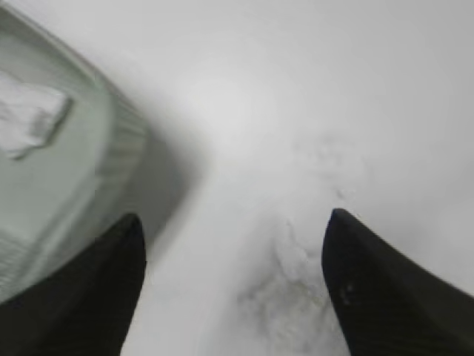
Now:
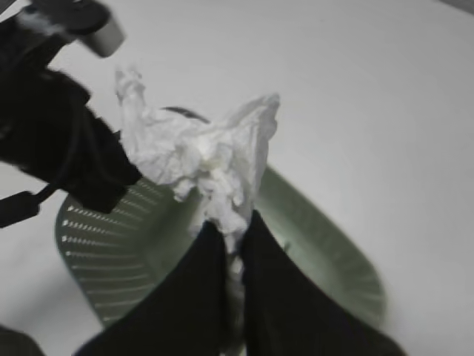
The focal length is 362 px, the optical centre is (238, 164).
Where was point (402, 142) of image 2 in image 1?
out of view
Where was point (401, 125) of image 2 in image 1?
out of view
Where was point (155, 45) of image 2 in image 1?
out of view
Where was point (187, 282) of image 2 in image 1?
on the gripper
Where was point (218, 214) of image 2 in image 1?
moved
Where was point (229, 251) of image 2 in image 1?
moved
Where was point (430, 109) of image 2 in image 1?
out of view
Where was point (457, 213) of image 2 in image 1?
[261, 23]
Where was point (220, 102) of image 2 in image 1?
out of view
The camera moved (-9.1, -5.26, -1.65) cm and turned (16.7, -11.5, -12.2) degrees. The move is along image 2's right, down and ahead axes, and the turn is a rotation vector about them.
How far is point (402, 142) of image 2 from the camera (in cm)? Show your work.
Match in image 1: out of view, so can't triangulate
Depth by eye ~ 33.7 cm
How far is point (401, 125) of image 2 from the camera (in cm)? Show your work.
Match in image 1: out of view, so can't triangulate
Depth by eye ~ 34.4 cm
